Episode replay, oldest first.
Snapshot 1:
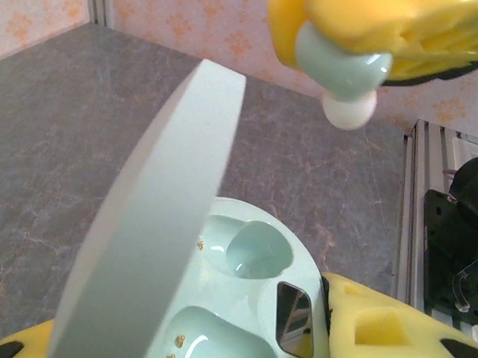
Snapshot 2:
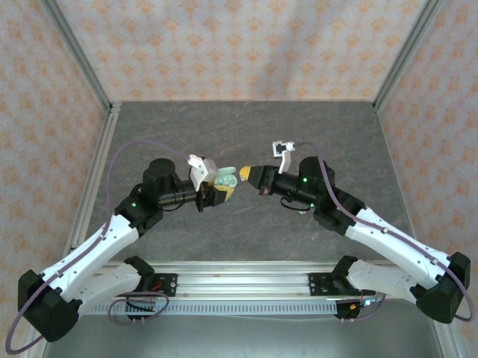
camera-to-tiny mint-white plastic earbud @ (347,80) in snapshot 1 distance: 75 mm
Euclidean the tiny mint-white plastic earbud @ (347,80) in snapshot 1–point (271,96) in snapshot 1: 619 mm
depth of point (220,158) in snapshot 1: 52 mm
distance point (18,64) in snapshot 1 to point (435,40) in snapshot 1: 710 mm
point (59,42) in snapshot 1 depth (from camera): 697 mm
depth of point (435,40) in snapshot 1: 78 mm
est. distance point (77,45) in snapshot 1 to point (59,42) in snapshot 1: 38 mm
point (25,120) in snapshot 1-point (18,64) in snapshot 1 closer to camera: Point (25,120) in snapshot 1
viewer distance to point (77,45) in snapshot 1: 700 mm
